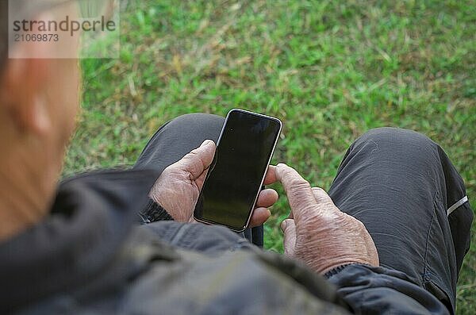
How wide should I open the fingers to get around the smartphone? (in cm) Roughly is fine. Don't use digits. Six centimetres.
From the image, estimate how long the smartphone really is. (in cm) Roughly is fine. Don't use digits. Thirteen centimetres.
What's the depth of the smartphone in this frame? (in cm) Roughly is fine. Don't use digits. One hundred sixteen centimetres.
